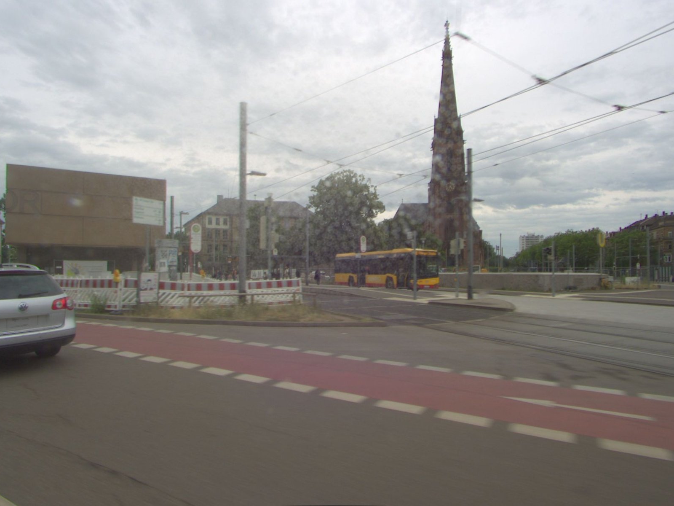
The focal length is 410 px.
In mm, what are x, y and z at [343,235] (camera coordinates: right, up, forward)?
(1248, 3173, 77254)

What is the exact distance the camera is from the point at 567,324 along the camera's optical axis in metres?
12.0

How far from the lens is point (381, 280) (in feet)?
104

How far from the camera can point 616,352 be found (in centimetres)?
783

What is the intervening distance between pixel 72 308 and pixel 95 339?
8.59ft

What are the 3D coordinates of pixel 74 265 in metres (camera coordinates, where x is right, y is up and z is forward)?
(-17.25, -0.77, 26.97)

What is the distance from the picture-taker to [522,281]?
32.2 meters

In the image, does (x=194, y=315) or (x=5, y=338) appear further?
(x=194, y=315)

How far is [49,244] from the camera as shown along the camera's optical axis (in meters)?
26.0

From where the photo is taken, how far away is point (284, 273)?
40017 millimetres

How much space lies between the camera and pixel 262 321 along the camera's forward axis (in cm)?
1045

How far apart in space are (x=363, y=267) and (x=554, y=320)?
2256 centimetres

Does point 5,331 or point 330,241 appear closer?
point 5,331

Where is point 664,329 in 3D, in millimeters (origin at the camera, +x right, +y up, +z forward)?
(8684, -1953, 11054)

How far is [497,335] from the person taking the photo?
9.79 meters

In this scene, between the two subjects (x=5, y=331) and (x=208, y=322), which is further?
(x=208, y=322)

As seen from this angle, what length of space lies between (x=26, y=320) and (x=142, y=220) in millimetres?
7245

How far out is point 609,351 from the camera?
25.9 feet

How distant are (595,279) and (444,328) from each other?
2873 centimetres

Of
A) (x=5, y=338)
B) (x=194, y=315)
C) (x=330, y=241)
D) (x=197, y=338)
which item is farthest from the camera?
(x=330, y=241)

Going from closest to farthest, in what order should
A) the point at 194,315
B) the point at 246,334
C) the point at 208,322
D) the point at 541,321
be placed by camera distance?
the point at 246,334
the point at 208,322
the point at 194,315
the point at 541,321

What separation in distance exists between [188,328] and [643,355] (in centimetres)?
935

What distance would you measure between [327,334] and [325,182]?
232 ft
